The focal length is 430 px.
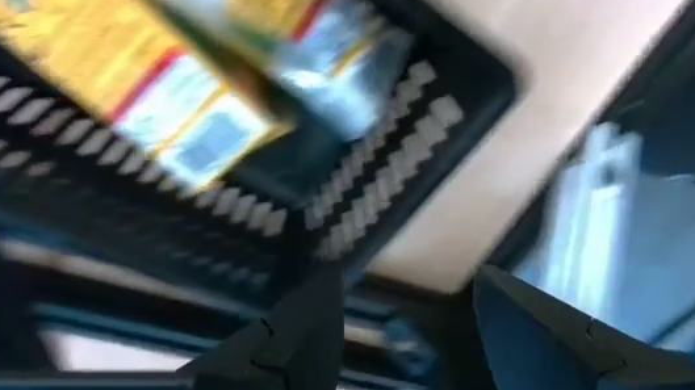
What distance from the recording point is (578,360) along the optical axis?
0.189 feet

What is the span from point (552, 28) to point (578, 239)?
8.0 centimetres

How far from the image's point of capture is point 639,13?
0.144 m

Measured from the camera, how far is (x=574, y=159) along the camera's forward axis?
0.556ft

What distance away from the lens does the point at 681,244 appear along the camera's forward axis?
0.209 meters

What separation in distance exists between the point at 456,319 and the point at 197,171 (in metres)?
0.138

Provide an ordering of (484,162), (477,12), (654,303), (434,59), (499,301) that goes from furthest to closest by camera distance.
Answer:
(654,303) → (484,162) → (477,12) → (434,59) → (499,301)

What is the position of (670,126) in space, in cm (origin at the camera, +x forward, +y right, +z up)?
(17.0, 13.4, 2.8)

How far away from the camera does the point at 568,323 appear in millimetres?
68

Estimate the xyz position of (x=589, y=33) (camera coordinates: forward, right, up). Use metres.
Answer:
(0.148, 0.086, 0.057)

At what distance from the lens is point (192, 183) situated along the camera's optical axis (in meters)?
0.145

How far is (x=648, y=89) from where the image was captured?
16.0cm

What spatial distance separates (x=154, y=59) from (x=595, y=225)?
0.537 ft

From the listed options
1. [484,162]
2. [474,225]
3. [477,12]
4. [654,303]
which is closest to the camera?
[477,12]

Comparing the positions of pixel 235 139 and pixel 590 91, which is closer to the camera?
pixel 235 139

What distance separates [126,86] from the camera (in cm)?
12.2

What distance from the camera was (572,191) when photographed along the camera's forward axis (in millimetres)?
166

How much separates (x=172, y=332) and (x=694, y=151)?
0.260m

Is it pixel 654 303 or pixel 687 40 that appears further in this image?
pixel 654 303

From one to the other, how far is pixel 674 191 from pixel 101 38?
231 mm

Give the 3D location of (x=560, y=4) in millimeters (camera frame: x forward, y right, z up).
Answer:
(142, 72, 65)

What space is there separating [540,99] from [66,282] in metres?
0.228

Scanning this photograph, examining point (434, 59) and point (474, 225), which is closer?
point (434, 59)
